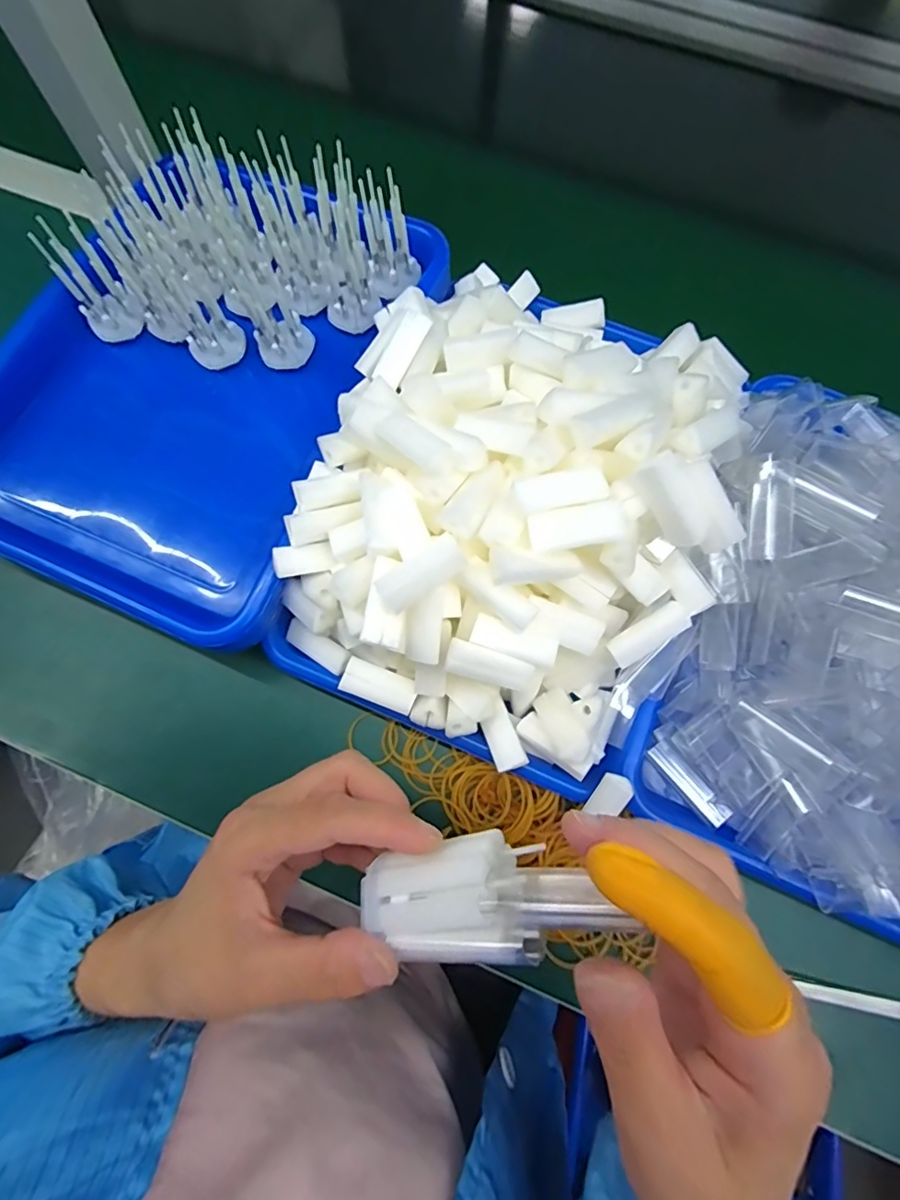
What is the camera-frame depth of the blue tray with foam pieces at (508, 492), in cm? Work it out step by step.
Edges: (718, 339), (498, 769)
True size across the line of sight: about 28.6 cm
Size in pixels = sqrt((718 - 498)^2 + (769 - 339)^2) = 483 px
Focal length: about 520 px
Depth = focal length * true size / size in pixels = 520 * 28.6 / 483 = 30.8 cm
